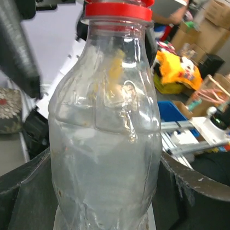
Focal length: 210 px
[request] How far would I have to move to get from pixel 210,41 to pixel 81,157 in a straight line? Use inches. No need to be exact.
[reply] Around 159 in, point to point.
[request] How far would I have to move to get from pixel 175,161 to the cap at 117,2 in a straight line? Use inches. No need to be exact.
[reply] Around 3 in, point to point.
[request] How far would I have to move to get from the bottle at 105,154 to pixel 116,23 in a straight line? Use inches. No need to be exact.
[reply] Around 2 in, point to point.
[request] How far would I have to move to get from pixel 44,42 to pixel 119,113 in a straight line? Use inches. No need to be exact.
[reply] Around 28 in, point to point.
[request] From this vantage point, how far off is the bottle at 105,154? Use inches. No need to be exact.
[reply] I'd estimate 3 in.
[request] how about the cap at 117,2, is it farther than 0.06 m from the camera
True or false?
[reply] true
